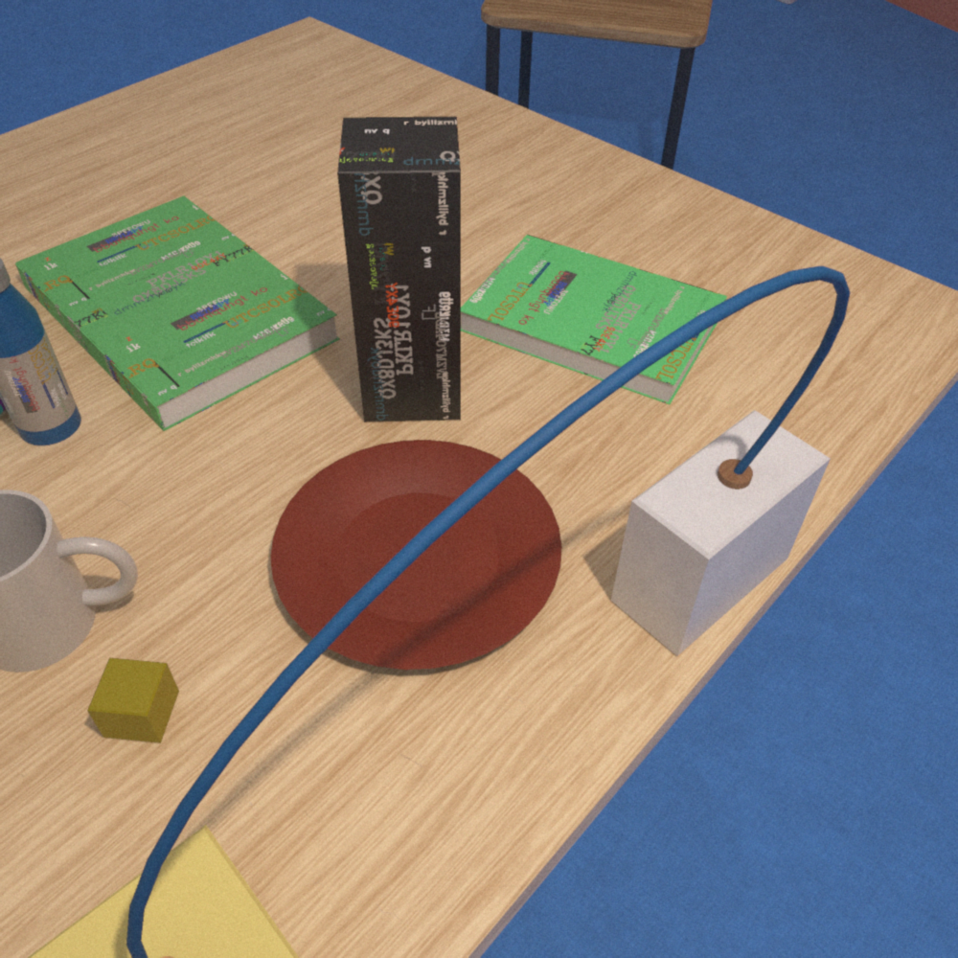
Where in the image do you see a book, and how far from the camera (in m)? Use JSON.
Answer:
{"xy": [588, 314], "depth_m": 0.763}

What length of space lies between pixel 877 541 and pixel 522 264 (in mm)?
972

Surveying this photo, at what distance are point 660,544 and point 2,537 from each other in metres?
0.395

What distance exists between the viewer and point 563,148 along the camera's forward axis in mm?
990

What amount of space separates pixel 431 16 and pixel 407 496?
2.687 m

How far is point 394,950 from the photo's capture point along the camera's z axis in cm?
45.5

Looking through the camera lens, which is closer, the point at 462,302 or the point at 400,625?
the point at 400,625

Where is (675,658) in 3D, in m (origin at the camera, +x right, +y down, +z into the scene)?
(0.121, 0.110, 0.569)

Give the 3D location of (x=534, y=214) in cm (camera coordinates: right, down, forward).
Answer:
(5.4, -25.8, 90.3)

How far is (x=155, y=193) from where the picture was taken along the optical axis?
918 millimetres

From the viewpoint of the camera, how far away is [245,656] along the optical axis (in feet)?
1.855

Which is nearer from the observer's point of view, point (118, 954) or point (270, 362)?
point (118, 954)

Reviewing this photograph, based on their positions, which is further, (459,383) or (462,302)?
(462,302)

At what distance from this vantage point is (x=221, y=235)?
82.5 cm

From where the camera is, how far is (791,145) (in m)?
2.386

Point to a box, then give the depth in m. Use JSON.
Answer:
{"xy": [403, 262], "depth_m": 0.600}

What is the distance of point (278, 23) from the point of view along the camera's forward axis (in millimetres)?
2852

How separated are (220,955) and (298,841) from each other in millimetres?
88

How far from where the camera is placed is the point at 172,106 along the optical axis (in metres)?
1.040
